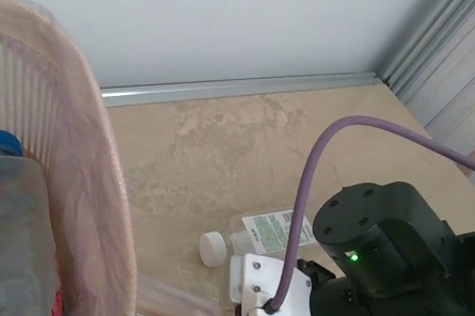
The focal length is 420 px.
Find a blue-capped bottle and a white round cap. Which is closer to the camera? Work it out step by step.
Blue-capped bottle: at (0, 201), depth: about 22.2 cm
White round cap: at (210, 243), depth: about 48.2 cm
Depths: 22.2 < 48.2
Closer: blue-capped bottle
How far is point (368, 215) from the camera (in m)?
0.27
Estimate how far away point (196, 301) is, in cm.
46.7
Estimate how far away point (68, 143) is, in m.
0.22
